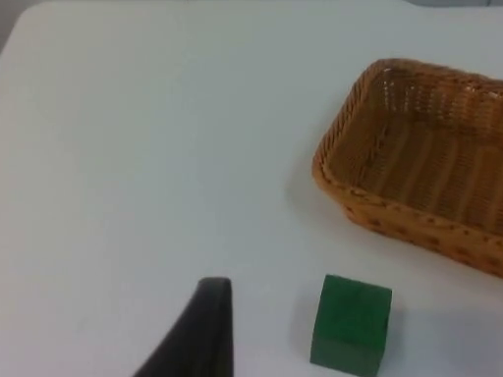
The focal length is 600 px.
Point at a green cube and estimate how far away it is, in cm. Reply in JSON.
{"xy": [355, 308], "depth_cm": 41.8}
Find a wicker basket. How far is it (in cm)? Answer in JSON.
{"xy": [437, 156], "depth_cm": 57.1}
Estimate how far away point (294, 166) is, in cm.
57.9
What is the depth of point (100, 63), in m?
0.70
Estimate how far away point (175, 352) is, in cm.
8.6
